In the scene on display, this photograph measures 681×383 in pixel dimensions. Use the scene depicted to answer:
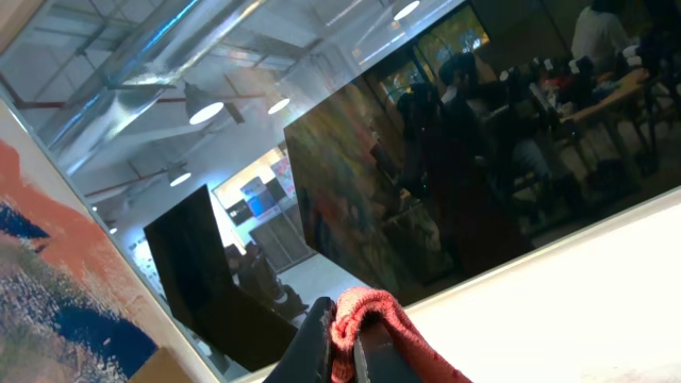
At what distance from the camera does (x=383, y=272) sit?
2.312 feet

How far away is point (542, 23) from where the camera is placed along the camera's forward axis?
1.769 feet

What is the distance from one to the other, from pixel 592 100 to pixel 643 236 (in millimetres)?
229

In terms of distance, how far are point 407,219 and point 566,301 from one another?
30.4cm

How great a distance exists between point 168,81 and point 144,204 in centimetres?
124.3

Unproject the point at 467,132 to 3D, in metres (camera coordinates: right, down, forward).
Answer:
(0.219, -0.105, 0.606)

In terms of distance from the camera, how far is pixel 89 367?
2.095ft

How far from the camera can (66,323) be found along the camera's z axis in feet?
2.103

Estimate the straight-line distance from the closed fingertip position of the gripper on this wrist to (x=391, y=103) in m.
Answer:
0.578

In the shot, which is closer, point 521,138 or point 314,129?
point 521,138

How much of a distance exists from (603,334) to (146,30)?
2.529 m

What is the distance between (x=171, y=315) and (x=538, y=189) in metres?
0.848

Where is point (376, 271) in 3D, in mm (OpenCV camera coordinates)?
(67, 164, 709)

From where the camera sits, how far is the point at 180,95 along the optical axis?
2.656m

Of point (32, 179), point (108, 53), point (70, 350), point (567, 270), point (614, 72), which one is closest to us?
point (614, 72)

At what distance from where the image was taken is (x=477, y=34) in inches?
22.40

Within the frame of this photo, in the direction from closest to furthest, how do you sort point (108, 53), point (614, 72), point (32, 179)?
1. point (614, 72)
2. point (32, 179)
3. point (108, 53)

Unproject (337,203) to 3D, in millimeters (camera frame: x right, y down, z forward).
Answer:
(-11, 24, 702)

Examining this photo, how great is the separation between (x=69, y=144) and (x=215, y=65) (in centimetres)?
113.1

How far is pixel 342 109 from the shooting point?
2.149ft

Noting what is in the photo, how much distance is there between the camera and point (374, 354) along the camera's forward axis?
6.2cm

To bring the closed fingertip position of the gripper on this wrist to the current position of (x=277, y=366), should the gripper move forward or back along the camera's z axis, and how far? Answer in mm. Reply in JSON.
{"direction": "back", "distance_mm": 36}

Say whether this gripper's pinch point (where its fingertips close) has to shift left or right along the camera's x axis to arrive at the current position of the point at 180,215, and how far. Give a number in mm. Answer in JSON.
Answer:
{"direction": "left", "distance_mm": 358}

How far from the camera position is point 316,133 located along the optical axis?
0.677 meters

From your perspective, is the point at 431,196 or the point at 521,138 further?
the point at 431,196

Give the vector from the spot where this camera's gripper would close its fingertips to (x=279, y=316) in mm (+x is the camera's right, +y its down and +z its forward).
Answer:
(-137, 235, 648)

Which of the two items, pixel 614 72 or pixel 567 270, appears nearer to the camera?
pixel 614 72
